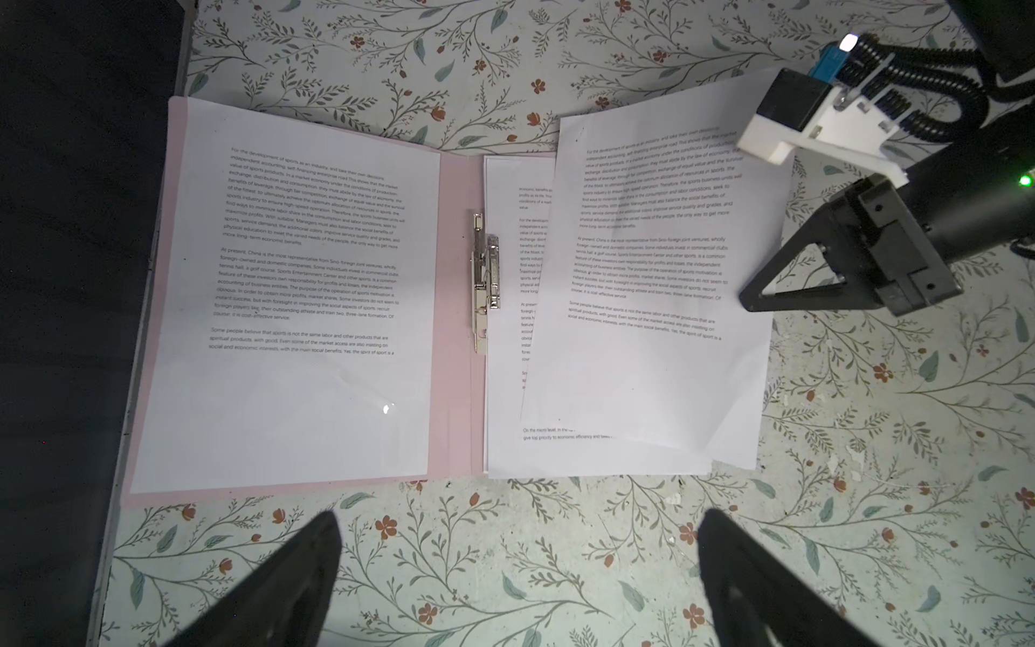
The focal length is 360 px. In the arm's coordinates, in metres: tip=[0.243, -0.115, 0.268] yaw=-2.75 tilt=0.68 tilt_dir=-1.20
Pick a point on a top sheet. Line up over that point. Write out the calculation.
Top sheet: at (644, 363)
Where the gripper would land: (509, 442)
Error right in the picture ≈ 0.125 m
Error up in the picture ≈ 0.066 m
Picture right, in the arm's axes = (cos(yaw), sin(yaw)) = (cos(-2.75), sin(-2.75)) = (-0.924, -0.382)
Picture up, in the arm's axes = (-sin(yaw), cos(yaw)) = (0.382, -0.924)
Move = error right · picture right + error up · picture up = 0.125 · (-0.924, -0.382) + 0.066 · (0.382, -0.924) = (-0.090, -0.109) m
Goal = tip + move = (0.243, -0.115) + (-0.090, -0.109) = (0.153, -0.224) m
Distance to move = √((-0.090)² + (-0.109)²) = 0.141 m
Lined up before the move (within 0.02 m)? 0.141 ≥ 0.02, so no
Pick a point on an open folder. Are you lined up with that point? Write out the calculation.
Open folder: at (454, 314)
Where the gripper would land: (509, 442)
Error right in the picture ≈ -0.055 m
Error up in the picture ≈ 0.115 m
Picture right, in the arm's axes = (cos(yaw), sin(yaw)) = (cos(-2.75), sin(-2.75)) = (-0.924, -0.382)
Picture up, in the arm's axes = (-sin(yaw), cos(yaw)) = (0.382, -0.924)
Move = error right · picture right + error up · picture up = -0.055 · (-0.924, -0.382) + 0.115 · (0.382, -0.924) = (0.095, -0.085) m
Goal = tip + move = (0.243, -0.115) + (0.095, -0.085) = (0.338, -0.200) m
Distance to move = √(0.095² + (-0.085)²) = 0.127 m
Lined up (within 0.02 m)? 0.127 ≥ 0.02, so no
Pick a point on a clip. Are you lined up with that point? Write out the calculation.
Clip: at (484, 274)
Where the gripper would land: (509, 442)
Error right in the picture ≈ -0.025 m
Error up in the picture ≈ 0.152 m
Picture right, in the arm's axes = (cos(yaw), sin(yaw)) = (cos(-2.75), sin(-2.75)) = (-0.924, -0.382)
Picture up, in the arm's axes = (-sin(yaw), cos(yaw)) = (0.382, -0.924)
Move = error right · picture right + error up · picture up = -0.025 · (-0.924, -0.382) + 0.152 · (0.382, -0.924) = (0.081, -0.131) m
Goal = tip + move = (0.243, -0.115) + (0.081, -0.131) = (0.324, -0.246) m
Distance to move = √(0.081² + (-0.131)²) = 0.154 m
Lined up (within 0.02 m)? 0.154 ≥ 0.02, so no
